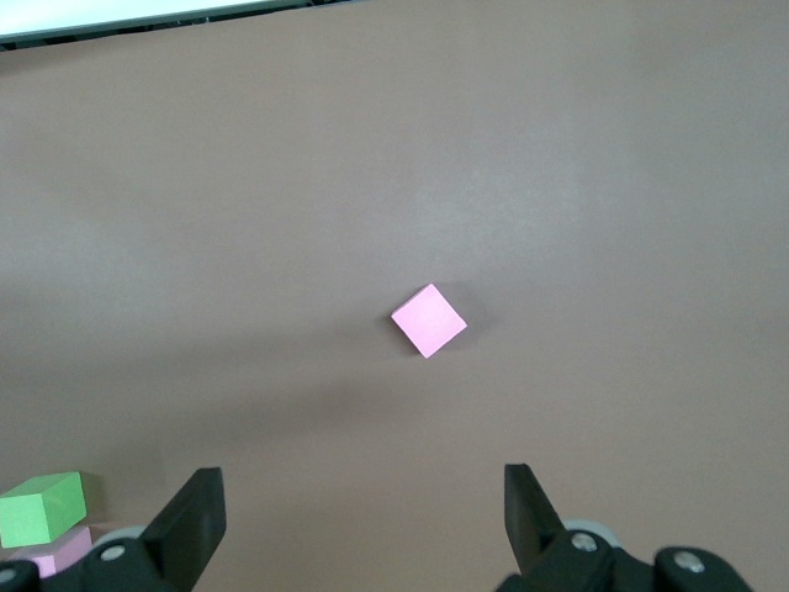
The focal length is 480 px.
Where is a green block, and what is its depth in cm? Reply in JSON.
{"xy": [44, 506], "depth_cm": 54.6}
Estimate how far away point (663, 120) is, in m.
0.573
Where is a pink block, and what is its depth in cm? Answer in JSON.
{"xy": [56, 555], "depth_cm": 55.3}
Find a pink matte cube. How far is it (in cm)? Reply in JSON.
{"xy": [425, 317], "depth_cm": 53.5}
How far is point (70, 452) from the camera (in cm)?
61.5
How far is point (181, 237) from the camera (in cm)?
59.4
